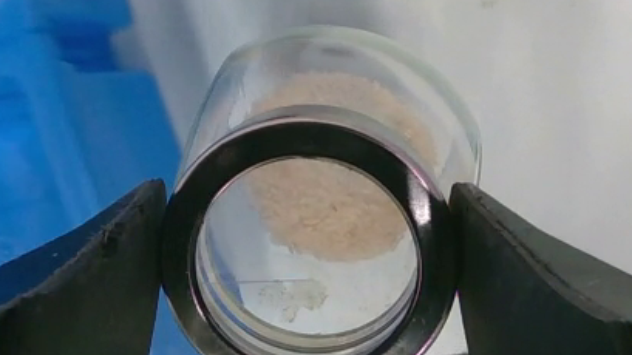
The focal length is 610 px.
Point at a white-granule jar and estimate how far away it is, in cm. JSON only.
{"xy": [309, 249], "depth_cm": 14.6}
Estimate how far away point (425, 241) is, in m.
0.132
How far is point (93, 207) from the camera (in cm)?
18.9
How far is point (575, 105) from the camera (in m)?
0.271
